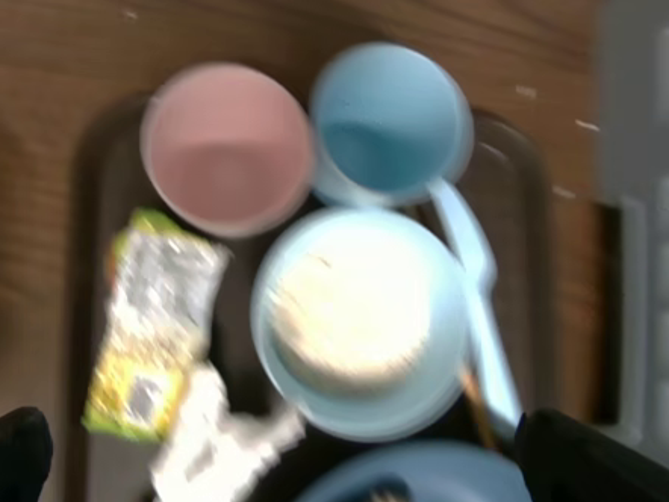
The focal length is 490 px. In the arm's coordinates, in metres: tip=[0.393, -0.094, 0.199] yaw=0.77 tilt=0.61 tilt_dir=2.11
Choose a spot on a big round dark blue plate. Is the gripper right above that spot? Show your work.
Big round dark blue plate: pixel (460, 484)
Going straight down, the gripper lands at: (232, 362)
Error right in the picture ≈ 0.136 m
Error up in the picture ≈ -0.071 m
Picture right, in the arm's axes = (cos(yaw), sin(yaw)) = (cos(0.77), sin(0.77)) = (0.718, 0.696)
Picture up, in the arm's axes = (-sin(yaw), cos(yaw)) = (-0.696, 0.718)
Move = error right · picture right + error up · picture up = 0.136 · (0.718, 0.696) + (-0.071) · (-0.696, 0.718) = (0.147, 0.044) m
Target = tip + move = (0.393, -0.094) + (0.147, 0.044) = (0.540, -0.050) m
Distance to move = √(0.147² + 0.044²) = 0.153 m
Lined up (within 0.02 m)? 0.153 ≥ 0.02, so no
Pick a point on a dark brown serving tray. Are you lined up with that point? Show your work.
Dark brown serving tray: pixel (504, 189)
Going straight down, the gripper lands at: (232, 362)
Error right in the picture ≈ 0.178 m
Error up in the picture ≈ 0.114 m
Picture right, in the arm's axes = (cos(yaw), sin(yaw)) = (cos(0.77), sin(0.77)) = (0.718, 0.696)
Picture up, in the arm's axes = (-sin(yaw), cos(yaw)) = (-0.696, 0.718)
Move = error right · picture right + error up · picture up = 0.178 · (0.718, 0.696) + 0.114 · (-0.696, 0.718) = (0.048, 0.206) m
Target = tip + move = (0.393, -0.094) + (0.048, 0.206) = (0.441, 0.112) m
Distance to move = √(0.048² + 0.206²) = 0.212 m
Lined up (within 0.02 m)? 0.212 ≥ 0.02, so no
